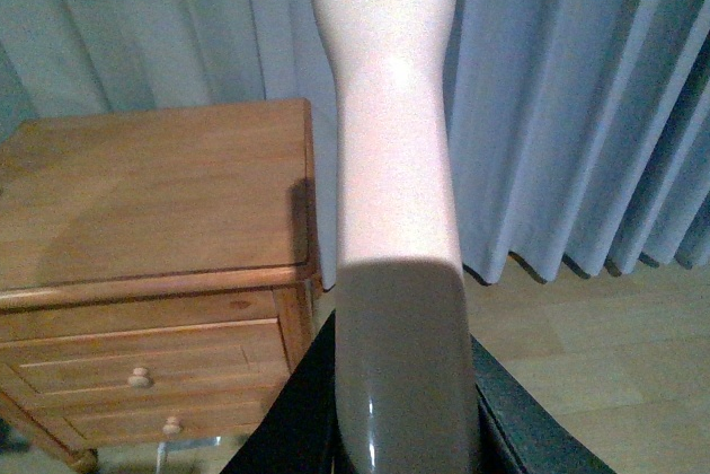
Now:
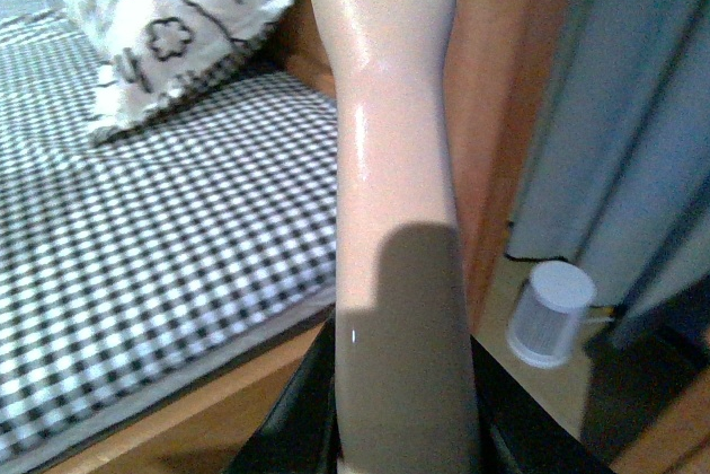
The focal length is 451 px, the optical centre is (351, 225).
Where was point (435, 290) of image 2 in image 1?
moved
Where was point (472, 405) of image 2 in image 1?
on the gripper
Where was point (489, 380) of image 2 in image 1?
on the gripper
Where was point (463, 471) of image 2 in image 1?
on the gripper
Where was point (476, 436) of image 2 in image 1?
on the gripper
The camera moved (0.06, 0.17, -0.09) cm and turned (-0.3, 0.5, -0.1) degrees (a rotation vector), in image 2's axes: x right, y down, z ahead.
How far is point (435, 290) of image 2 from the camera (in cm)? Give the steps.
Same point in image 1: it moved, so can't triangulate
Depth by eye ≈ 7.5 cm
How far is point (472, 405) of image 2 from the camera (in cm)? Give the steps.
Same point in image 1: it moves with the camera, so can't triangulate
Depth by eye ≈ 7.5 cm
